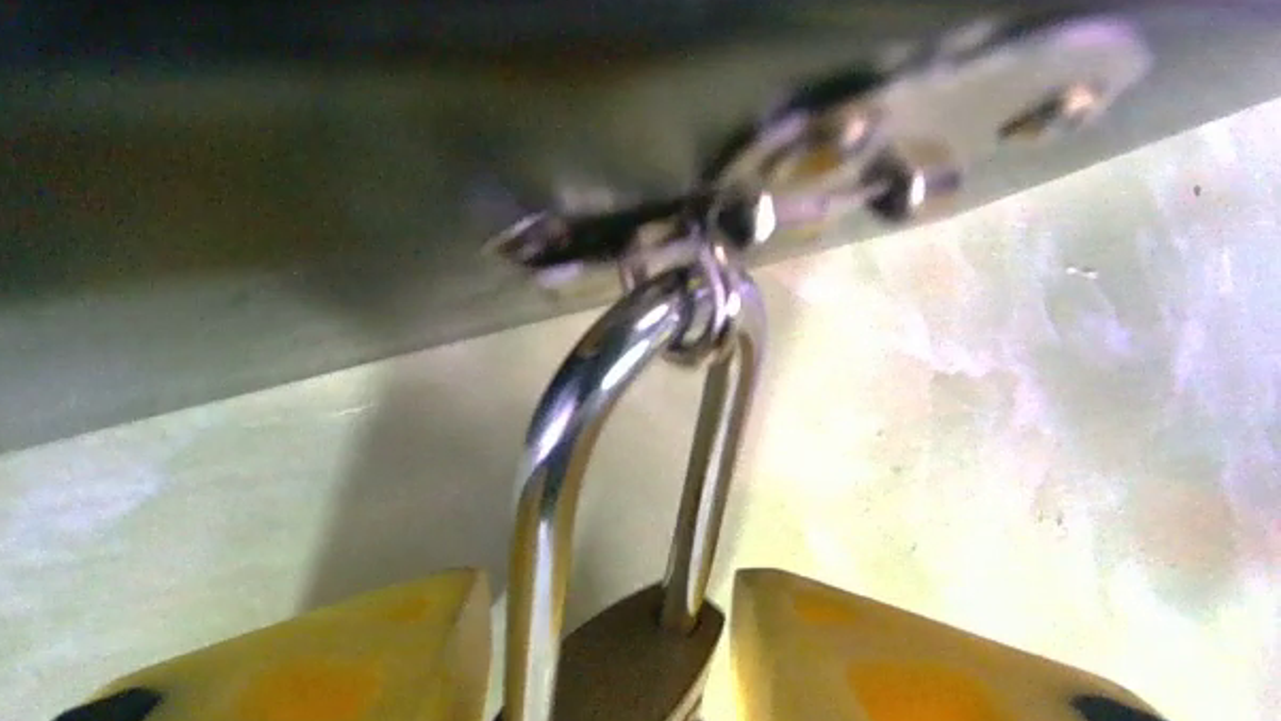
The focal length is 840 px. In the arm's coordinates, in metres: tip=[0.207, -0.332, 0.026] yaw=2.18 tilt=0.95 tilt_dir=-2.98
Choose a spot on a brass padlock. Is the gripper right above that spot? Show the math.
Brass padlock: at (622, 700)
Going straight down, the gripper lands at: (609, 558)
Gap right in the picture ≈ -0.005 m
Gap up in the picture ≈ -0.014 m
Picture right, in the arm's axes = (cos(yaw), sin(yaw)) = (cos(2.18), sin(2.18)) = (-0.572, 0.820)
Picture up, in the arm's axes = (-sin(yaw), cos(yaw)) = (-0.820, -0.572)
Move = gap right * picture right + gap up * picture up = -0.005 * (-0.572, 0.820) + (-0.014) * (-0.820, -0.572) = (0.014, 0.004) m
Goal = tip + move = (0.207, -0.332) + (0.014, 0.004) = (0.221, -0.328) m
Length of the move = sqrt(0.014^2 + 0.004^2) = 0.015 m
Lined up (within 0.02 m)? 0.015 < 0.02, so yes
